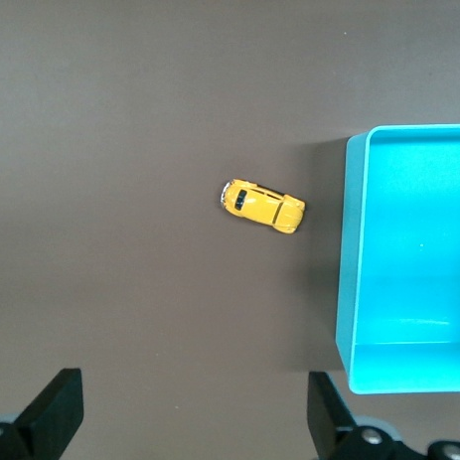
Question: In the direction the fingers point, how far is the car @ x=259, y=204 ahead of the jaws? Give it in m. Leave out the unit.
Answer: 0.329

Question: To aim at the car @ x=259, y=204, where should the TCP go, across and up or down? Give it in m. Leave out the unit. Count right and up as positive.
Answer: +0.059, +0.067

